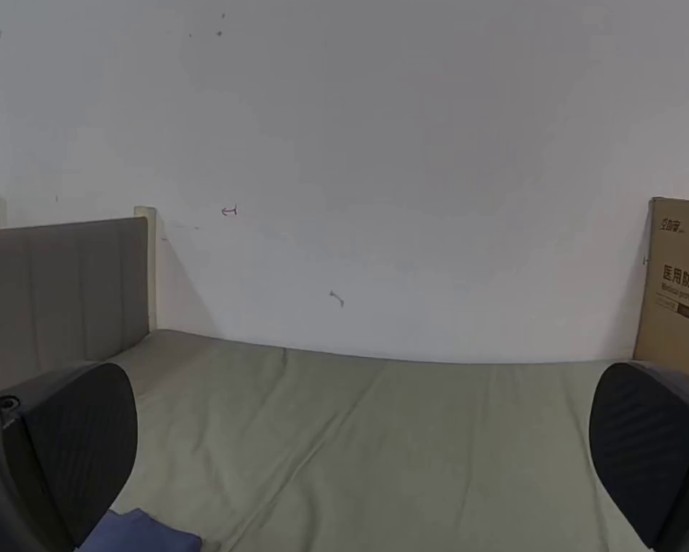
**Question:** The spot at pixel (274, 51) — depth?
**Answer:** 41.5 in

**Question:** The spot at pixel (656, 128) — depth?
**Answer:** 37.1 in

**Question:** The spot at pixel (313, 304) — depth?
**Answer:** 46.8 in

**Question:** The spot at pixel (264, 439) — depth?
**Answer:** 29.5 in

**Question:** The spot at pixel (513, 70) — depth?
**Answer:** 38.4 in

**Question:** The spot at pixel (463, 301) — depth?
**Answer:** 44.4 in

